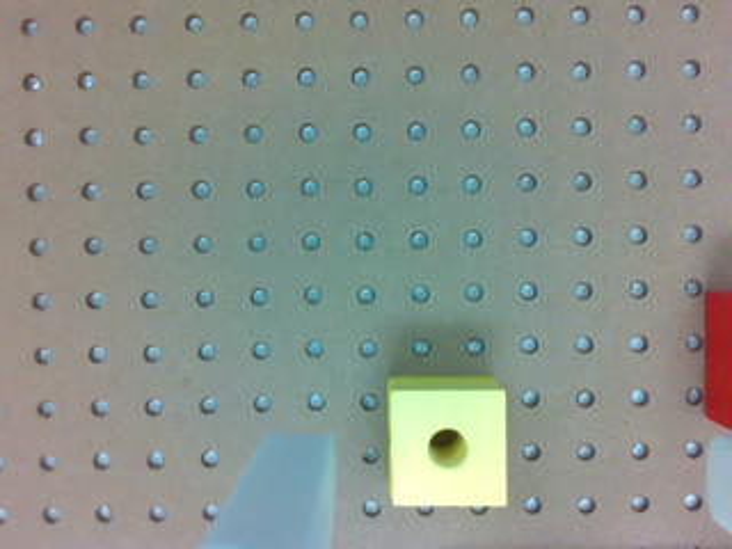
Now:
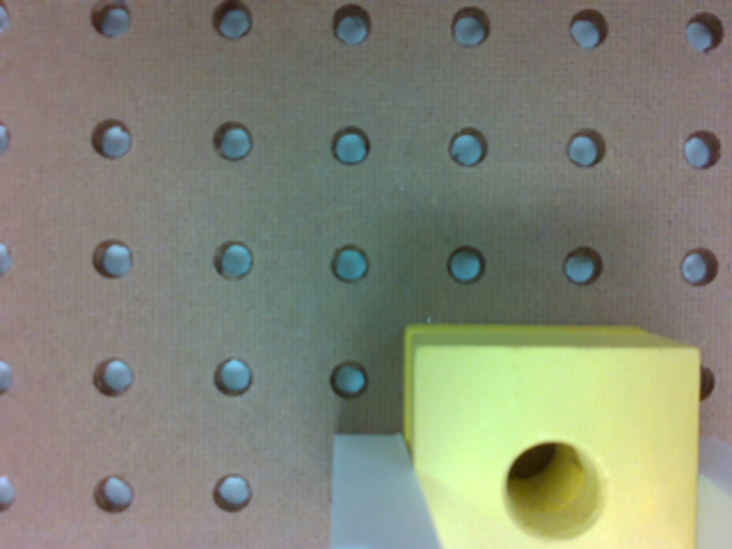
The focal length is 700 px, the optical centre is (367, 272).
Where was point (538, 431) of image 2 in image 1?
[441, 424]
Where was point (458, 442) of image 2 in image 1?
[413, 429]
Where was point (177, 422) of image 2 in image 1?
[291, 423]
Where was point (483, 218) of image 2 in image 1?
[428, 326]
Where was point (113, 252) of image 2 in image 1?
[259, 347]
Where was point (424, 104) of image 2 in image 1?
[399, 275]
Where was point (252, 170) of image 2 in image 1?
[322, 308]
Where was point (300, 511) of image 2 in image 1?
[348, 463]
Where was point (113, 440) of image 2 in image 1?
[262, 432]
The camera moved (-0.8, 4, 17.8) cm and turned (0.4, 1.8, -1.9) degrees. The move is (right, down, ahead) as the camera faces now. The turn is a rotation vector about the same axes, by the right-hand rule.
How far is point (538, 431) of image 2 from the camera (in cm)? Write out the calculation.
In image 1: (441, 424)
Lens distortion: small
Corrected for the turn = (441, 424) rotated by (-0.4, -1.8, 1.9) degrees = (414, 431)
Shift in x = 414 - 538 = -124 px
Pixels from centre = 414 - 367 = 47 px
Depth = (focal length * move right - pixels from centre * move ahead) / shift = (700 * (-0.8) - 47 * 17.8) / (-124) = (-560 - 836.6) / (-124) = -1396.6 / (-124) = 11.3 cm
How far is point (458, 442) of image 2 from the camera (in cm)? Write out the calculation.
In image 1: (413, 429)
Lens distortion: small
Corrected for the turn = (413, 429) rotated by (-0.4, -1.8, 1.9) degrees = (386, 435)
Shift in x = 386 - 458 = -72 px
Pixels from centre = 386 - 367 = 19 px
Depth = (focal length * move right - pixels from centre * move ahead) / shift = (700 * (-0.8) - 19 * 17.8) / (-72) = (-560 - 338.2) / (-72) = -898.2 / (-72) = 12.5 cm
